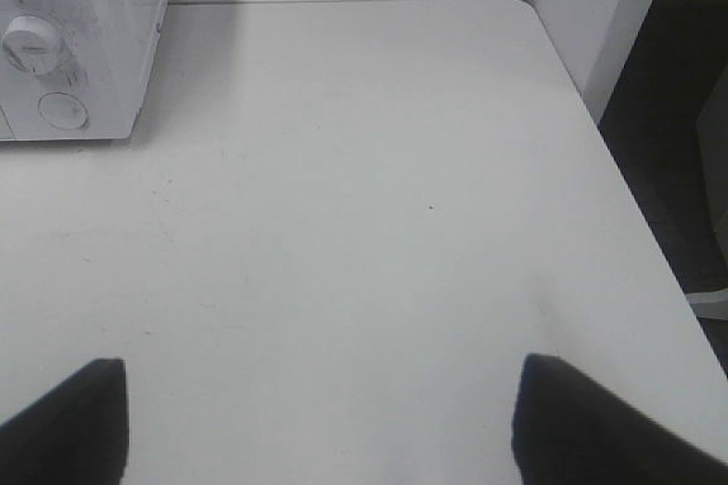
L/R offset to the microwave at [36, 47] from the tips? It comes to 18.7 cm to the left.
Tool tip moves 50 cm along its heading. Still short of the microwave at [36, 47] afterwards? No.
